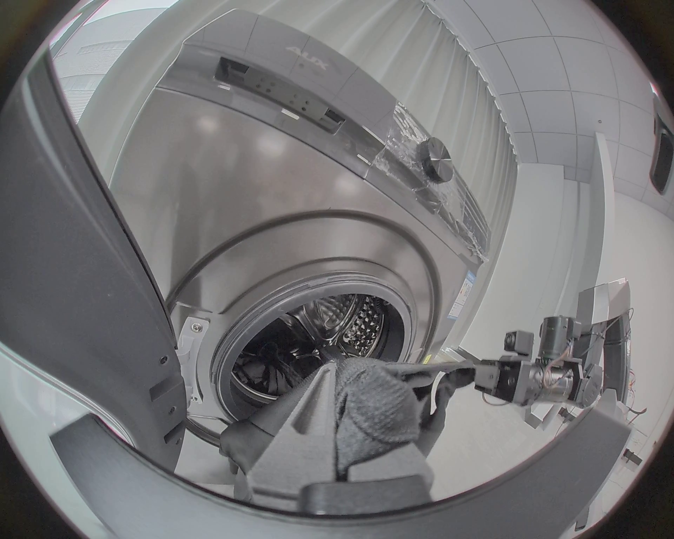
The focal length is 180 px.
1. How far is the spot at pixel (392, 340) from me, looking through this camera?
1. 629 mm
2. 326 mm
2
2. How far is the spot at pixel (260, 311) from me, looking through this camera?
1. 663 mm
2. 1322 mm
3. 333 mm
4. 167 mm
4
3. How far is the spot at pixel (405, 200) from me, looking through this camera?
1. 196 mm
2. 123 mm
1
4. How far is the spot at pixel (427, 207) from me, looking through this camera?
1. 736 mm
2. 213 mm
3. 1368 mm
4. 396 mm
2
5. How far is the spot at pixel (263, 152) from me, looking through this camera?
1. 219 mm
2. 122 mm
2
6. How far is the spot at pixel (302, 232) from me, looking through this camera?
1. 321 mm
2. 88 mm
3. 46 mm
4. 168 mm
4
